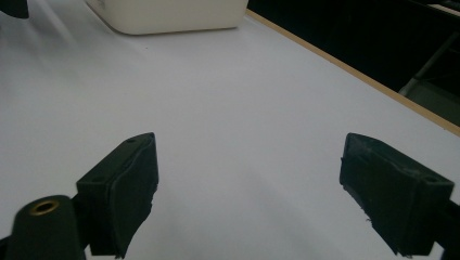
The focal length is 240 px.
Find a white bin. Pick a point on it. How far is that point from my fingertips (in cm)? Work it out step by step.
Where the fingertips would meet: at (248, 143), depth ≈ 11.2 cm
White bin: at (135, 16), depth ≈ 30.8 cm
Ahead = object depth - fingertip depth = 30.8 - 11.2 = 19.6 cm
Right of the fingertips ≈ -13.3 cm
Down from the fingertips ≈ -15.5 cm
Total distance = √(ahead² + right² + down²) = √(19.6² + (-13.3)² + (-15.5)²) = 28.3 cm
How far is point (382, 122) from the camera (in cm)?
31.2
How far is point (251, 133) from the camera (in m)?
0.234
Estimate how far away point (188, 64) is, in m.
0.306
